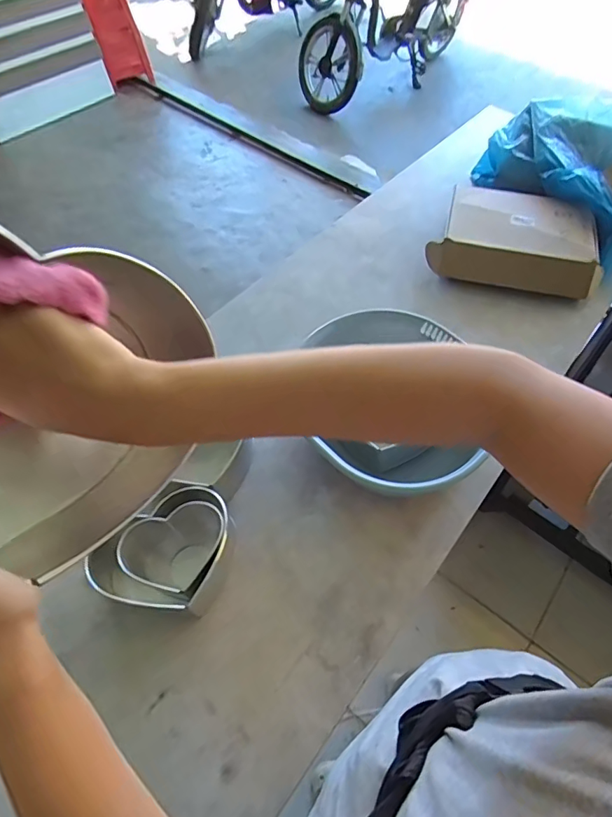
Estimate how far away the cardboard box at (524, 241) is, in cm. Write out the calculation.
Opposite edges: (426, 243), (602, 272)
Physical size ≈ 36.5 cm
Apparent size = √((602 - 426)² + (272 - 243)²) = 178 px
Focal length ≈ 480 px
Depth = focal length · physical size / apparent size = 480 · 36.5 / 178 = 98.4 cm
